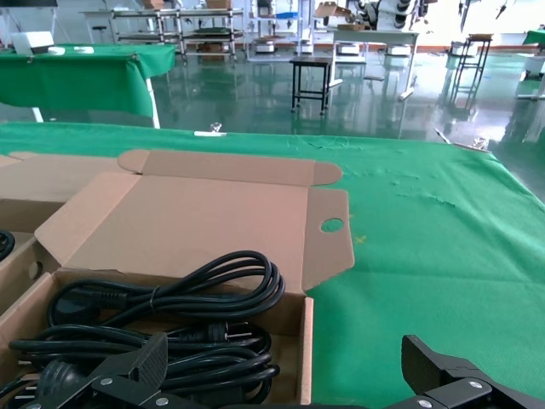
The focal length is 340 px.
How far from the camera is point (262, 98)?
11.577ft

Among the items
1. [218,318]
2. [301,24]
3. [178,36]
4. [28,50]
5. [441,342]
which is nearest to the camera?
[218,318]

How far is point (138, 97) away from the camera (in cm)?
198.6

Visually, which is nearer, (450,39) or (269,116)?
(269,116)

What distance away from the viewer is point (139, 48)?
2.110 m

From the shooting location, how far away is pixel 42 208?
43.0 centimetres

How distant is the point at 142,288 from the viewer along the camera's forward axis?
29.2cm

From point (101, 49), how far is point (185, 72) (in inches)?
102.88

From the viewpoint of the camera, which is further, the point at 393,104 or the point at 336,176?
the point at 393,104

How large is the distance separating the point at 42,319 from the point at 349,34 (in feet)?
11.774

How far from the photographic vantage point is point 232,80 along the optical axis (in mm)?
4206

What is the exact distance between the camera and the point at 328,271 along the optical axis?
0.306m

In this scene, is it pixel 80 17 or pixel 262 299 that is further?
pixel 80 17

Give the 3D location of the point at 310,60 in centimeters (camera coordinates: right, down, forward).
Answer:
(31.9, -128.9, 294.5)

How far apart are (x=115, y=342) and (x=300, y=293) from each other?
0.509 ft

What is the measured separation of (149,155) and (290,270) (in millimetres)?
292

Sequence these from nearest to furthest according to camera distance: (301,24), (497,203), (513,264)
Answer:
(513,264), (497,203), (301,24)

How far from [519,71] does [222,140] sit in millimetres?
5059

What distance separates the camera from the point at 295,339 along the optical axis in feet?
1.004

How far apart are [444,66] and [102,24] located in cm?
532.9

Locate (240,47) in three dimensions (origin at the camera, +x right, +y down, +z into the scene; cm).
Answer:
(-54.1, -255.0, 531.9)

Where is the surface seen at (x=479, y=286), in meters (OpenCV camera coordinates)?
(0.220, 0.086, 0.355)

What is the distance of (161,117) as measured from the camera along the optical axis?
3.077 metres
